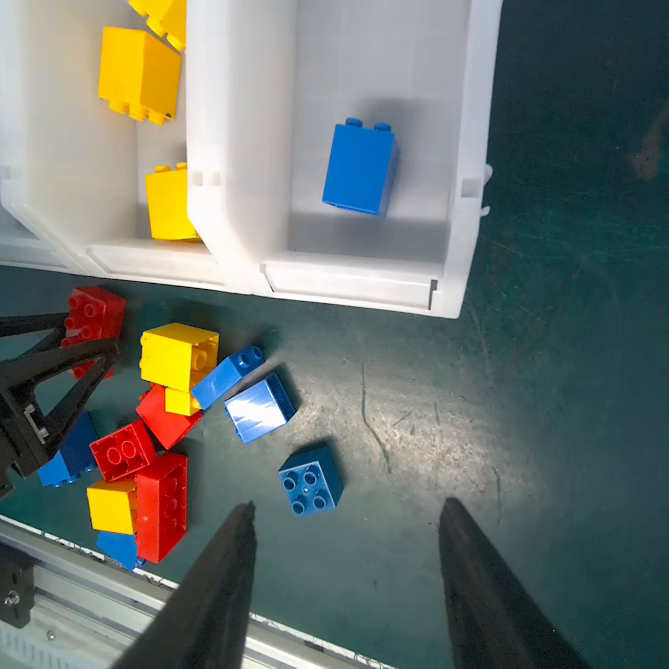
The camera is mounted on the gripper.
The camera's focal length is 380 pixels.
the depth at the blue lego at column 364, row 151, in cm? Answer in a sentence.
The distance between the lens and the blue lego at column 364, row 151 is 19.5 cm.
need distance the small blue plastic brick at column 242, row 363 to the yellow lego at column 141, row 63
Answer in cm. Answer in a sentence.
The real-world distance between the small blue plastic brick at column 242, row 363 and the yellow lego at column 141, row 63 is approximately 17.9 cm.
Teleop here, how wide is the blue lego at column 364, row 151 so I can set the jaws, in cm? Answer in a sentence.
The blue lego at column 364, row 151 is roughly 3.5 cm across.
